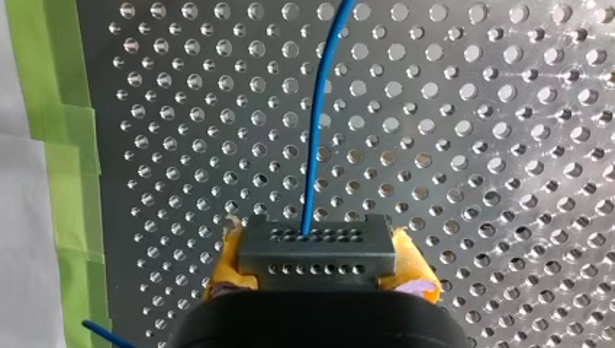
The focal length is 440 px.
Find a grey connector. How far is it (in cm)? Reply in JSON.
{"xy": [318, 242], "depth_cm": 12.8}
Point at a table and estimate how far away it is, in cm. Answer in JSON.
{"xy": [508, 109], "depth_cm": 23.9}
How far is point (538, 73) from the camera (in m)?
0.231
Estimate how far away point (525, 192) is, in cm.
25.1
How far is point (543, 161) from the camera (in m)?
0.244
